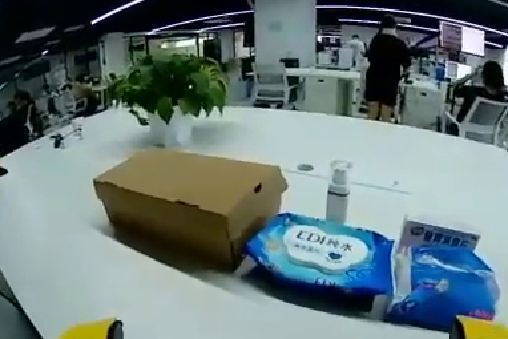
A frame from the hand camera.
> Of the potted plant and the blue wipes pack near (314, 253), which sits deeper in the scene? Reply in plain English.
Between the potted plant and the blue wipes pack near (314, 253), the one lying at greater depth is the potted plant.
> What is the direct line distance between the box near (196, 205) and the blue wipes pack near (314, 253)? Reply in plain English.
distance from the box near (196, 205) to the blue wipes pack near (314, 253) is roughly 6 inches
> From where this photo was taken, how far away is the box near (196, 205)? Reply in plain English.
The box near (196, 205) sits 13 inches from the camera.
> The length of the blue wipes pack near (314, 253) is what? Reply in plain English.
The maximum extent of the blue wipes pack near (314, 253) is roughly 7 inches.
